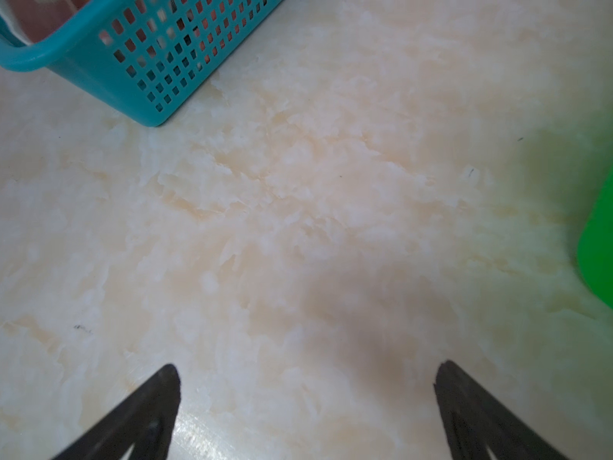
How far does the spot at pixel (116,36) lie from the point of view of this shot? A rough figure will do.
Roughly 17 cm.
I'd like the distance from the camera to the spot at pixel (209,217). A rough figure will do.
Roughly 22 cm.
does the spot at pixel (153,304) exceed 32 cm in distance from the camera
No.
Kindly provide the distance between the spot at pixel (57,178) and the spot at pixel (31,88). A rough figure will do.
Roughly 14 cm.
